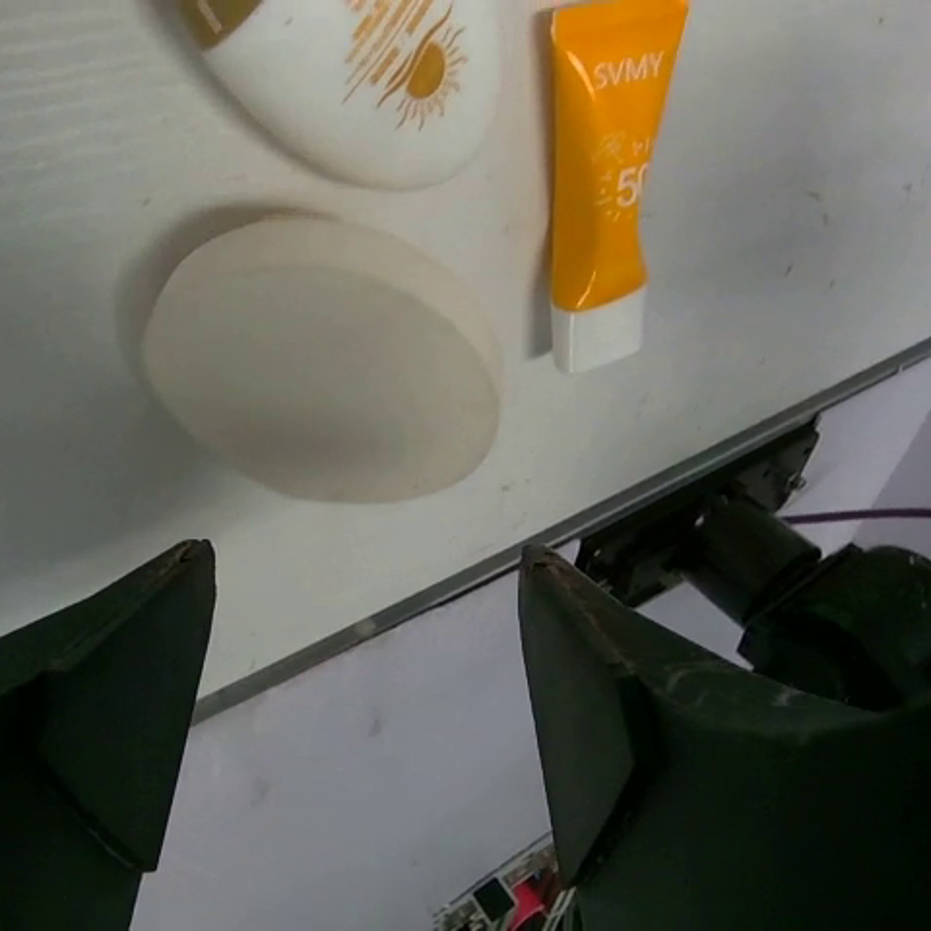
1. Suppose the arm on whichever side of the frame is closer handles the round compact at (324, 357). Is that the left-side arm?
Yes.
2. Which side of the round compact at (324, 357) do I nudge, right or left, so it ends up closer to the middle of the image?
Left.
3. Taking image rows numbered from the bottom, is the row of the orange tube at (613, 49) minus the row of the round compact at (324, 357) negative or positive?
Positive.
